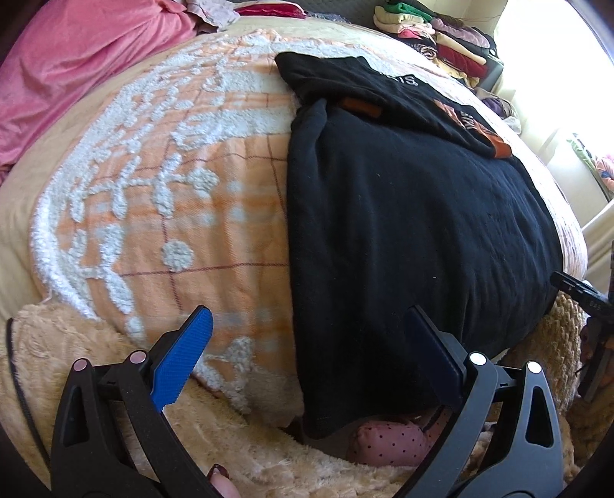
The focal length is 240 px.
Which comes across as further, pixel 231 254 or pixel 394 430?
pixel 394 430

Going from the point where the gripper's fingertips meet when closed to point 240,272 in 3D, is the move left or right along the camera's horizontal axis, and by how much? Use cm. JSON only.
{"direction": "left", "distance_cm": 3.5}

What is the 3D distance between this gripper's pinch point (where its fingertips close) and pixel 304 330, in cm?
2.4

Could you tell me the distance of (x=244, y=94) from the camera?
0.705ft

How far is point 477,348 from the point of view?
0.132 meters

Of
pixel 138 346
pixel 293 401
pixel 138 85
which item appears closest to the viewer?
pixel 138 346

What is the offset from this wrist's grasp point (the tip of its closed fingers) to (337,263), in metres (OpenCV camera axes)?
(0.016, -0.025, -0.011)

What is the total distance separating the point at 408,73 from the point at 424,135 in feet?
1.412

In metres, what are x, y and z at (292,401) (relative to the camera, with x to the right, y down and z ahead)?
(-0.009, 0.095, 0.120)

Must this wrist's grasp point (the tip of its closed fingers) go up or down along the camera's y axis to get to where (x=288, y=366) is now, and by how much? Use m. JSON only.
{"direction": "down", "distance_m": 0.031}

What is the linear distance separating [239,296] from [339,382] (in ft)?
0.224

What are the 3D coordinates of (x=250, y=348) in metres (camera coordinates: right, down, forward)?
(-0.029, 0.054, 0.113)

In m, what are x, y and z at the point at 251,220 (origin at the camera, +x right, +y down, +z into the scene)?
(-0.031, -0.013, 0.133)

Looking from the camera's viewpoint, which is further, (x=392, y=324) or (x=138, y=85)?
(x=138, y=85)

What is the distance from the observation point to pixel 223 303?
0.115m

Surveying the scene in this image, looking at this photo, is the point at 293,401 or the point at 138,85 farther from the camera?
the point at 138,85

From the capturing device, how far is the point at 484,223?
0.166 metres

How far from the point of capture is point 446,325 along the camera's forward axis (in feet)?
0.409

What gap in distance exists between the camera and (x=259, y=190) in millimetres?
141

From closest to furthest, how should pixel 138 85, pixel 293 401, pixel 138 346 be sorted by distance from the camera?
pixel 138 346, pixel 293 401, pixel 138 85

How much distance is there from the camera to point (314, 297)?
0.111 metres

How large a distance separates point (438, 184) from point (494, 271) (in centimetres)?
8.9

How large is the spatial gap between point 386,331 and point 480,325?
93mm

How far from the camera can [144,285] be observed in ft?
0.351

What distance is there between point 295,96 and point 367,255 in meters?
0.203

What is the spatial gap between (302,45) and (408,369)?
0.619m

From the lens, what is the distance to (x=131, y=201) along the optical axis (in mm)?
122
